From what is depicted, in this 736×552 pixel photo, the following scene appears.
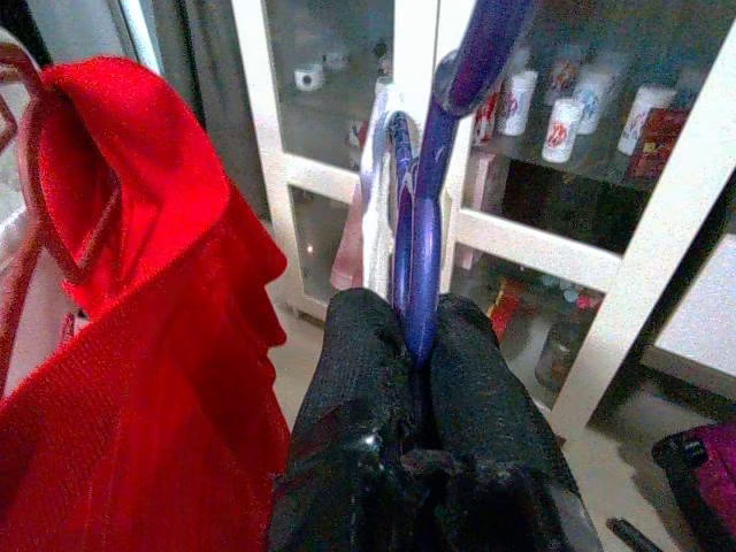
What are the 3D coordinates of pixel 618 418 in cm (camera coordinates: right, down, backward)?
(50.7, 30.1, -94.8)

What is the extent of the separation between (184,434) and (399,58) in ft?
1.815

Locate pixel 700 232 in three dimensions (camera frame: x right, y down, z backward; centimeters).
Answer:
(40.2, -4.5, -56.5)

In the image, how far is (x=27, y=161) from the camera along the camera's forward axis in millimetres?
160

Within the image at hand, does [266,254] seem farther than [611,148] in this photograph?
No

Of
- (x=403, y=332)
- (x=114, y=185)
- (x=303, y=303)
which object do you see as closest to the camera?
(x=403, y=332)

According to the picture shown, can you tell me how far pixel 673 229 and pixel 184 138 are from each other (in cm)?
57.9

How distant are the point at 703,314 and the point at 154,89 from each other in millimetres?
674

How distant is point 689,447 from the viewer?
77.2 cm

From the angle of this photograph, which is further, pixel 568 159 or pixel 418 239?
pixel 568 159

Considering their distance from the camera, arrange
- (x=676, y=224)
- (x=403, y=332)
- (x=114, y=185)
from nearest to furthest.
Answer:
(x=403, y=332) < (x=114, y=185) < (x=676, y=224)

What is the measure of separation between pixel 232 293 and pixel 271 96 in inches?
21.77

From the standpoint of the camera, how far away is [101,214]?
21.0 cm

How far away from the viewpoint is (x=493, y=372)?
0.069 metres

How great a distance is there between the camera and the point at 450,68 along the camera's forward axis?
63 mm

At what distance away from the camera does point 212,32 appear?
98.5cm

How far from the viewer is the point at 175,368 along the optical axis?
0.278 metres

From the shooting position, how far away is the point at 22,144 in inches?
6.31

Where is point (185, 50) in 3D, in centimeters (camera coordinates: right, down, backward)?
(-41.2, -49.5, -104.6)

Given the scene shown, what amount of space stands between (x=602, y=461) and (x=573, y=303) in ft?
1.191

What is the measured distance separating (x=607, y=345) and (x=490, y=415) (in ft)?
2.450

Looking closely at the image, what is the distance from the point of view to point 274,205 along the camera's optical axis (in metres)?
0.975

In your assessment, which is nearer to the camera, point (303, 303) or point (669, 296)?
point (669, 296)
